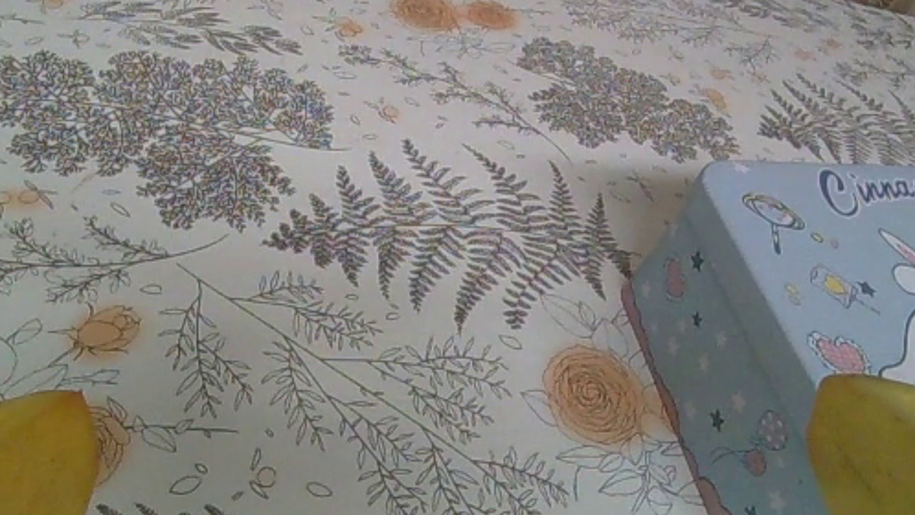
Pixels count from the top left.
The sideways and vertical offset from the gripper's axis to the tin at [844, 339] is 4.8 inches right and 2.8 inches down.
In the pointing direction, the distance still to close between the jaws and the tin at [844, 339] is 4.0 inches.
